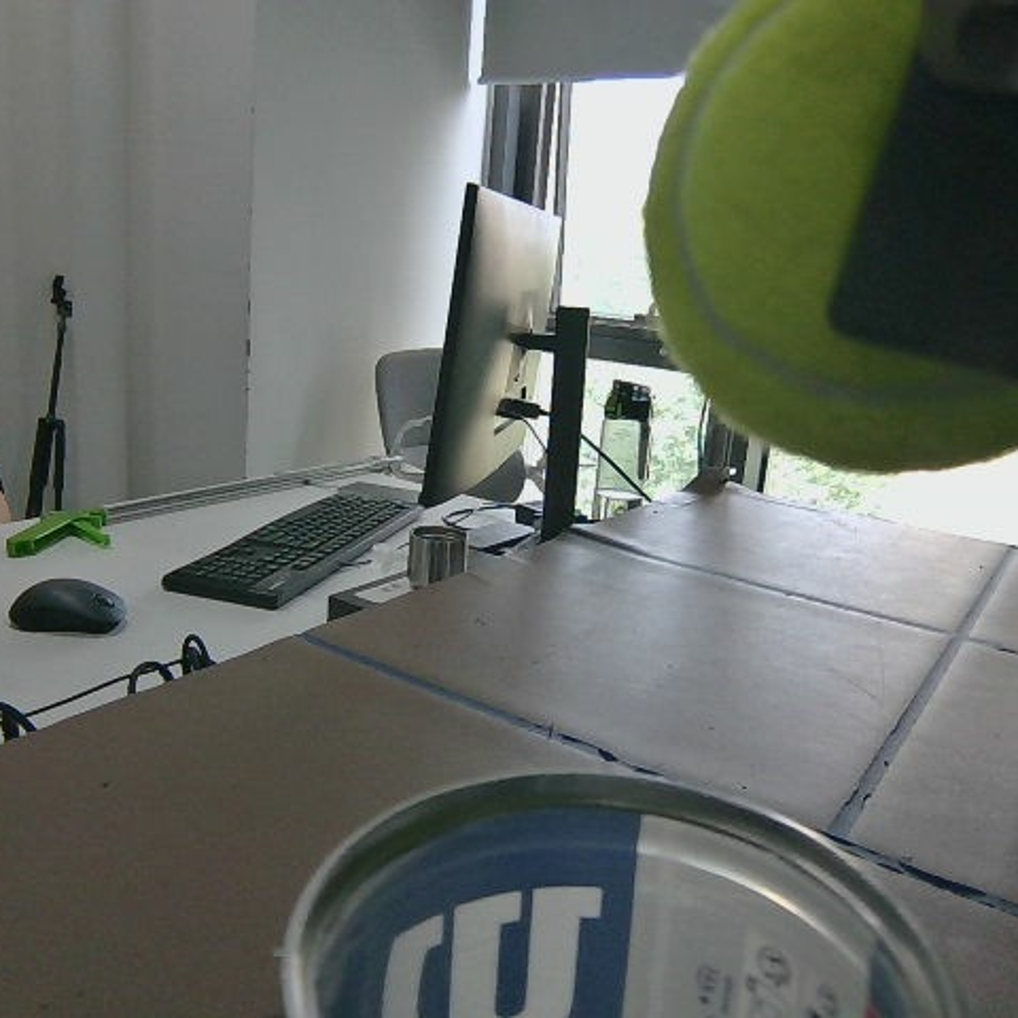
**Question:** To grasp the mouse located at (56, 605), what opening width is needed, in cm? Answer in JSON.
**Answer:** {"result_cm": 5.6}

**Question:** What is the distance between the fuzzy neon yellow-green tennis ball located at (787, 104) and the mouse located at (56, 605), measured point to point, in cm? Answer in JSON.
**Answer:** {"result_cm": 97.9}

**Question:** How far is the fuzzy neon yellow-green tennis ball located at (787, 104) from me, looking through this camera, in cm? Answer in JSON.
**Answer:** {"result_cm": 10.9}

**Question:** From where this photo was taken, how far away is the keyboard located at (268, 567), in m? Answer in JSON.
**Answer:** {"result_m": 1.134}

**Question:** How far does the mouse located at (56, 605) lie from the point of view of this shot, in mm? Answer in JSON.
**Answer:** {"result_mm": 956}

